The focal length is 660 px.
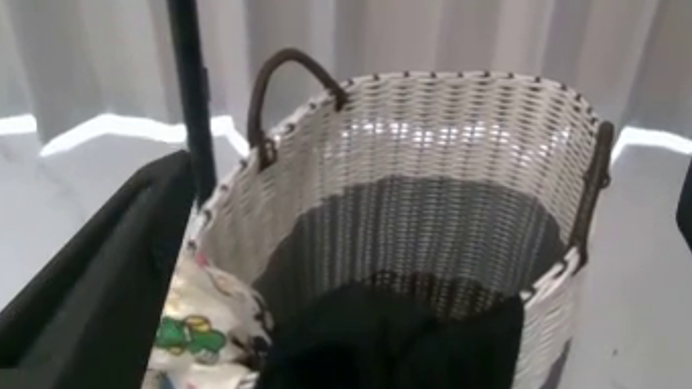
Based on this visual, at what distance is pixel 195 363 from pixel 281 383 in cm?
5.4

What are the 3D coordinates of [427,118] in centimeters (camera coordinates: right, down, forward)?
(9.6, -9.0, 77.6)

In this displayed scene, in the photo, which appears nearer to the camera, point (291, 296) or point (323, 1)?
point (291, 296)

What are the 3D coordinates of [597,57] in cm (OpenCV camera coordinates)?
(54.0, -29.5, 137.4)

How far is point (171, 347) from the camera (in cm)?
40.8

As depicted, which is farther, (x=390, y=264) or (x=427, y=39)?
(x=427, y=39)

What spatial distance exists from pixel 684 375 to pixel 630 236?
313mm

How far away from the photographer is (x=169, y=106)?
1426 mm

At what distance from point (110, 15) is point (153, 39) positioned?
9.2cm

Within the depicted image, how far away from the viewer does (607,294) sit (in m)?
1.092

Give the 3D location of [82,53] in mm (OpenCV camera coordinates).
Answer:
(-541, -290, 1374)

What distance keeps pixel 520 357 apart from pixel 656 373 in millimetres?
629

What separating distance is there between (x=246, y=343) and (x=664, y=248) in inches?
39.78

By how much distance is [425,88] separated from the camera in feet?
2.465

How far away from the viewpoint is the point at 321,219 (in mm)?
784

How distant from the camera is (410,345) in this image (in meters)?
0.421

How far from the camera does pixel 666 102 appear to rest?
1446 millimetres

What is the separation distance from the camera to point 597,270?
1.135m

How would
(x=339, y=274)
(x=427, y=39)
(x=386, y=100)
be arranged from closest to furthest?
(x=386, y=100)
(x=339, y=274)
(x=427, y=39)

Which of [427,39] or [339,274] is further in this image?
[427,39]

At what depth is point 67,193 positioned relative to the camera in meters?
1.242

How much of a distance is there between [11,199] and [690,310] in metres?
1.214

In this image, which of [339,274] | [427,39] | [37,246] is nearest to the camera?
[339,274]
